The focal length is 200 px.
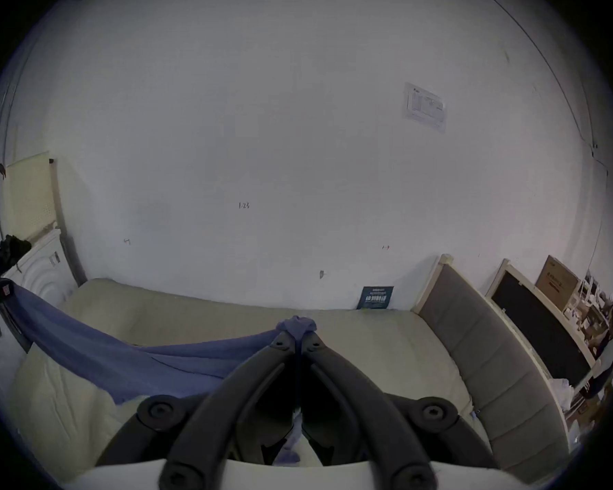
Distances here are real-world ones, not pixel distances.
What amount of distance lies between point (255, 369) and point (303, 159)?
674 millimetres

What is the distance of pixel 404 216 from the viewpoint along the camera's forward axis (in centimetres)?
76.5

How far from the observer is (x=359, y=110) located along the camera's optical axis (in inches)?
22.60

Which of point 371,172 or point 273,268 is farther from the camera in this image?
point 273,268

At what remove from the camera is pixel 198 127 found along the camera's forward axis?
549 mm

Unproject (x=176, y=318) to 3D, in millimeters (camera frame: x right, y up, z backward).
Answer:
(-571, -324, -698)

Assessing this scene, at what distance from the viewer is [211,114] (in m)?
0.535

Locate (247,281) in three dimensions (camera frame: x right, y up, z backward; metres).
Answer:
(-0.263, -0.161, -0.837)

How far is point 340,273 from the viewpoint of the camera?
2.828 feet

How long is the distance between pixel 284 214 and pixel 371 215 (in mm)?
349

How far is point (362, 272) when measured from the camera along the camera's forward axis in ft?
2.854

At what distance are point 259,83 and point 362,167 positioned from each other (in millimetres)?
483

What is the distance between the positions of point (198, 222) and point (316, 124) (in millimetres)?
584

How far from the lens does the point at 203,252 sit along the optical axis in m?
0.762

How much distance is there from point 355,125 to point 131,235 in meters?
1.091

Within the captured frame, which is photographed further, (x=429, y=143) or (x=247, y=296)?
(x=247, y=296)

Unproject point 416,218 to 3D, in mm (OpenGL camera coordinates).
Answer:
(486, 116, -774)

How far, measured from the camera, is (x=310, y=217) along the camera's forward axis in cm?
74.0

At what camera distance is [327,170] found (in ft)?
2.189

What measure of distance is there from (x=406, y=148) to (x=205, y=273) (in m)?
1.002

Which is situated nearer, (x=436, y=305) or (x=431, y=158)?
(x=431, y=158)
